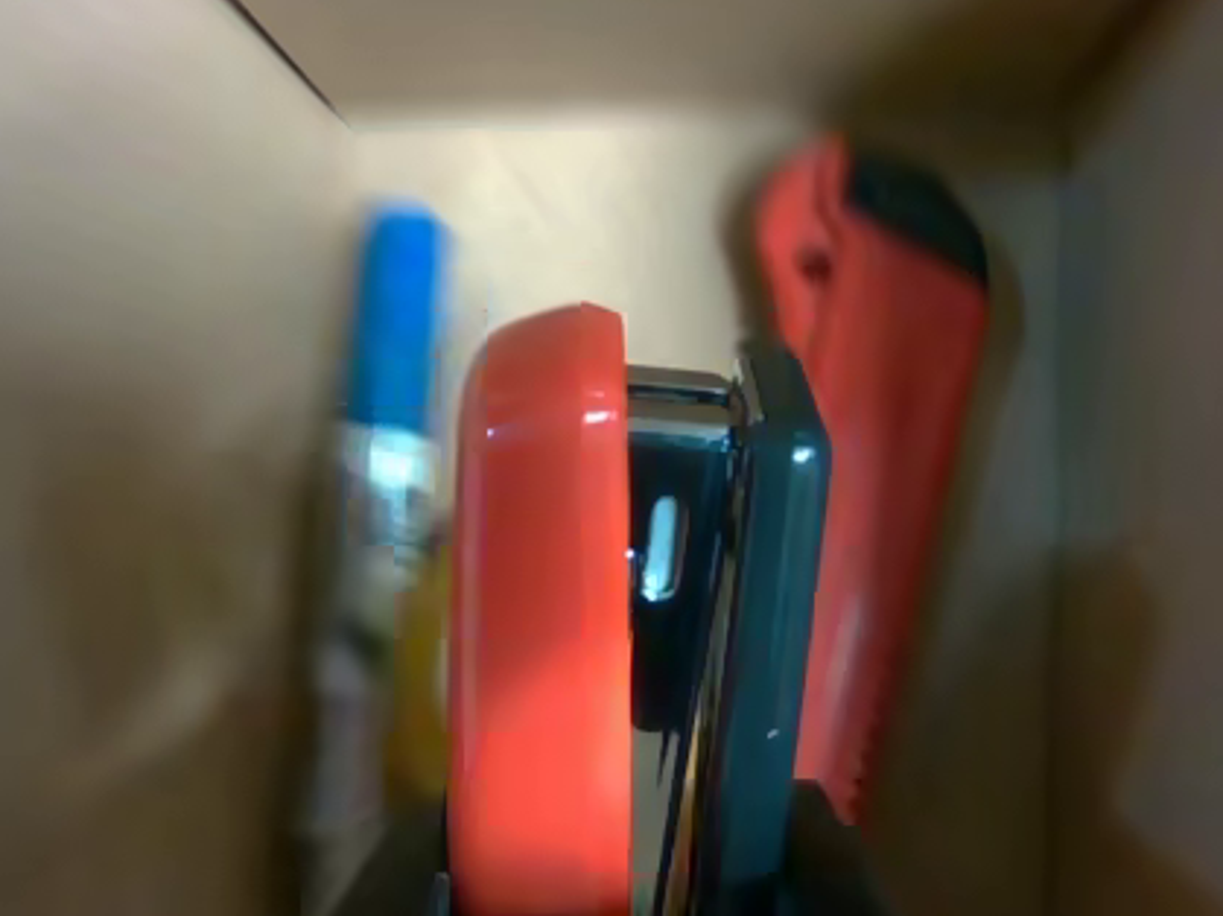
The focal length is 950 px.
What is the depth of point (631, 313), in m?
0.172
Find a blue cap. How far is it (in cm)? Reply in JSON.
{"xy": [401, 264], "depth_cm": 16.6}
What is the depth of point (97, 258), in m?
0.119
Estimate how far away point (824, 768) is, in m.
0.155
